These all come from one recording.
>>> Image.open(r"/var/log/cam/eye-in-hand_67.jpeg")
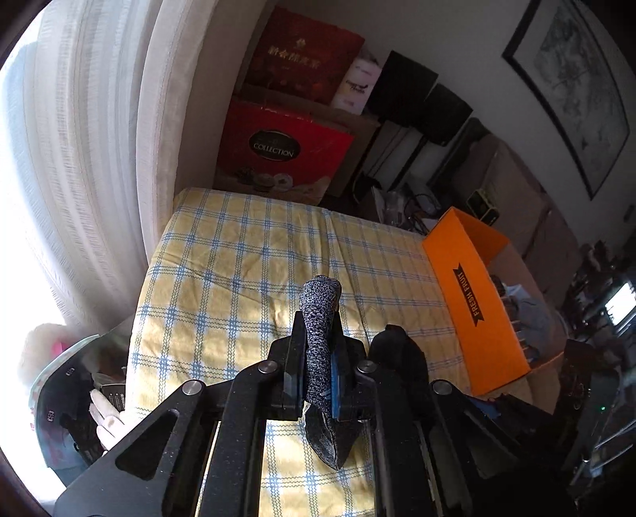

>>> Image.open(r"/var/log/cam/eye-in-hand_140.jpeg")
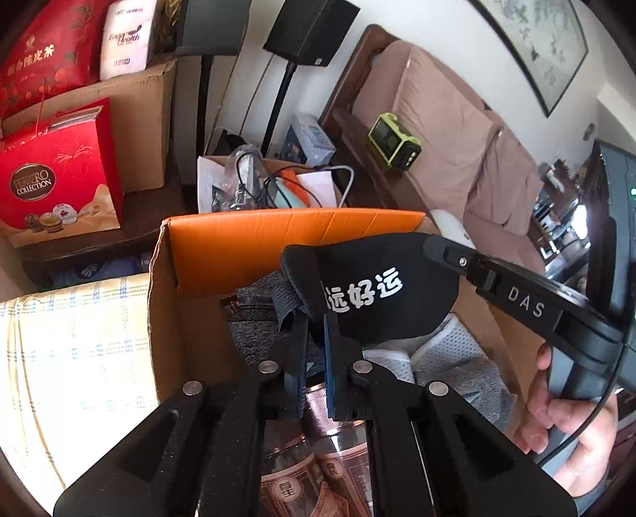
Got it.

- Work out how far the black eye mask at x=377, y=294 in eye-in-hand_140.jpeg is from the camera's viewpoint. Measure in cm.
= 17.2
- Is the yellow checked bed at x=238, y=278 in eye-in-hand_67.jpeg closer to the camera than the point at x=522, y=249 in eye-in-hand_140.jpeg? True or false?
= True.
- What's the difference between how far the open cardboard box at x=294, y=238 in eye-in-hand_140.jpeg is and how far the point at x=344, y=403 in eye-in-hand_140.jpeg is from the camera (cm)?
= 11.5
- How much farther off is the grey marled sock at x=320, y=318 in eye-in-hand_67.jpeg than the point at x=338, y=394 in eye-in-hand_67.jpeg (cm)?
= 3.0
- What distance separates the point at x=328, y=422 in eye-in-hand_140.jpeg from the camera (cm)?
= 12.3
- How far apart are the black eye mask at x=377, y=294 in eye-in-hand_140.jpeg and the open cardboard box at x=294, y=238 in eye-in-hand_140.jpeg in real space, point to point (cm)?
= 7.3
